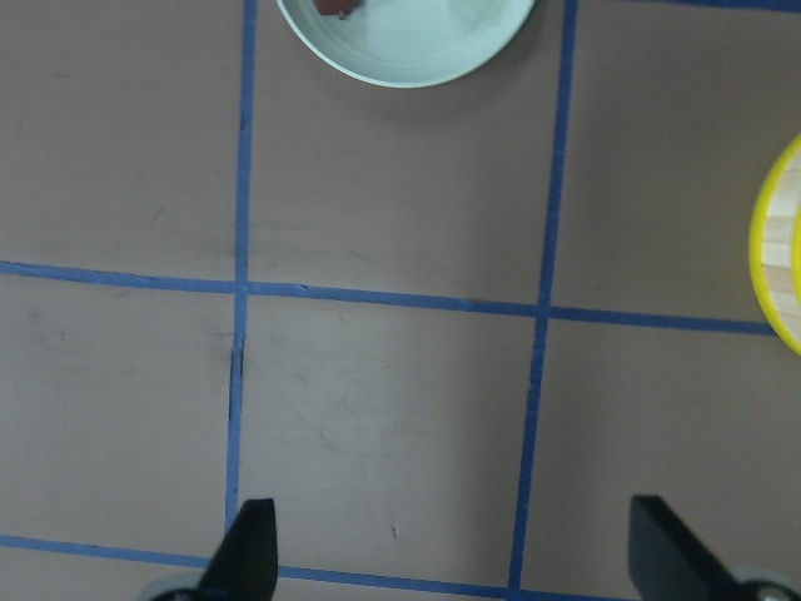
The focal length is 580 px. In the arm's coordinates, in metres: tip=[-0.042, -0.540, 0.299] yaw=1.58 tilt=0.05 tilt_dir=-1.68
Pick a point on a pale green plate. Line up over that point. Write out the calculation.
Pale green plate: at (393, 43)
Where the gripper would land: (438, 336)
Gap right in the picture ≈ -0.034 m
Gap up in the picture ≈ 0.223 m
Picture right, in the arm's axes = (cos(yaw), sin(yaw)) = (cos(1.58), sin(1.58)) = (-0.009, 1.000)
Picture up, in the arm's axes = (-sin(yaw), cos(yaw)) = (-1.000, -0.009)
Move = gap right * picture right + gap up * picture up = -0.034 * (-0.009, 1.000) + 0.223 * (-1.000, -0.009) = (-0.223, -0.036) m
New position = tip + move = (-0.042, -0.540) + (-0.223, -0.036) = (-0.265, -0.576) m
Distance to move = sqrt((-0.223)^2 + (-0.036)^2) = 0.226 m
Already lined up (within 0.02 m)? 0.226 >= 0.02, so no
